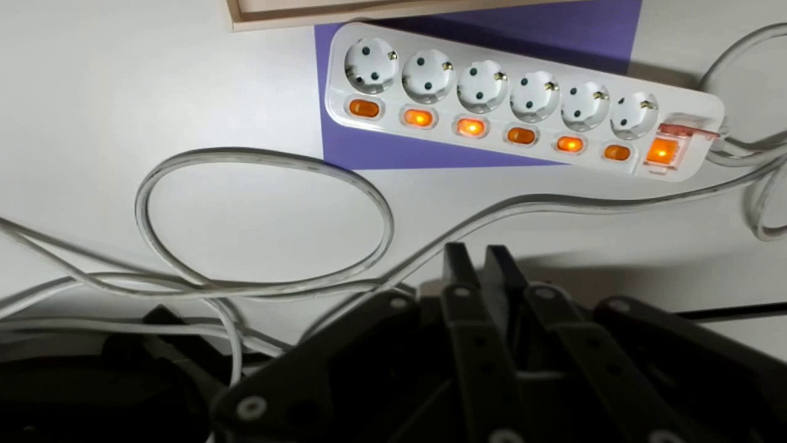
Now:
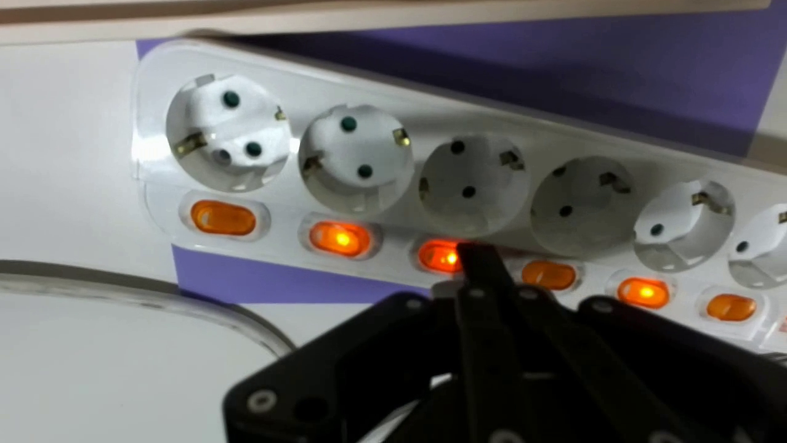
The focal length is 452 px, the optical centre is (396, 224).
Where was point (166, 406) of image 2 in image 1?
[311, 235]
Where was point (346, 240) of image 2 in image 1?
[421, 119]
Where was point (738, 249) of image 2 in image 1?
[621, 123]
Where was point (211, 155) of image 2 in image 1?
[354, 79]
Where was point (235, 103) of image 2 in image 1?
[367, 53]
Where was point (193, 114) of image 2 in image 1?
[348, 59]
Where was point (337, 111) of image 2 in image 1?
[417, 54]
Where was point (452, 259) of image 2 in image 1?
[472, 128]
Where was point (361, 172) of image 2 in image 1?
[426, 86]
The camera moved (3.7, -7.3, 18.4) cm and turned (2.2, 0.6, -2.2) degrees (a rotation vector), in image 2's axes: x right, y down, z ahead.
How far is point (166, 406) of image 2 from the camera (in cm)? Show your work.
Same point in image 1: (311, 235)
Lens distortion: small
With the camera's turn undone = (311, 235) rotated by (-2.2, -0.6, 2.2) degrees = (305, 249)
Disparity in y = 249 - 406 = -157 px
Pixels from centre = 249 - 224 = 25 px
Depth = (focal length * move down - pixels from centre * move ahead) / disparity = (452 * (-7.3) - 25 * 18.4) / (-157) = (-3299.6 - 460) / (-157) = -3759.6 / (-157) = 23.9 cm
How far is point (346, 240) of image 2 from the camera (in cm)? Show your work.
Same point in image 1: (421, 119)
Lens distortion: small
With the camera's turn undone = (421, 119) rotated by (-2.2, -0.6, 2.2) degrees = (420, 138)
Disparity in y = 138 - 240 = -102 px
Pixels from centre = 138 - 224 = -86 px
Depth = (focal length * move down - pixels from centre * move ahead) / disparity = (452 * (-7.3) - (-86) * 18.4) / (-102) = (-3299.6 - (-1582.4)) / (-102) = -1717.2 / (-102) = 16.8 cm
